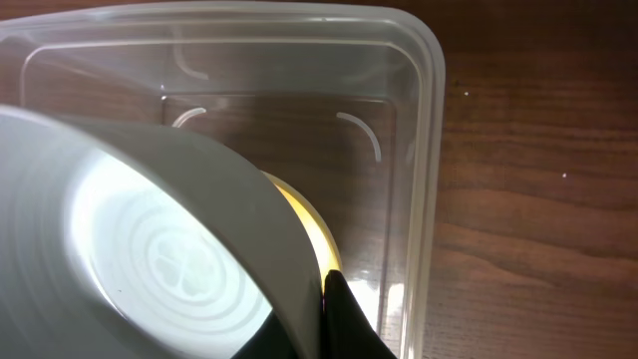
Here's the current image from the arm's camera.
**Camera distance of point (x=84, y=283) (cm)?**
around 12cm

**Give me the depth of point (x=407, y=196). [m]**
around 0.19m

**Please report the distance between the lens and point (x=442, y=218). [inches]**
around 7in

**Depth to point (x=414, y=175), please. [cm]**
around 19cm

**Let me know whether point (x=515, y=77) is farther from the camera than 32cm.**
no

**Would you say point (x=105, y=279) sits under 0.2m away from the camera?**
yes

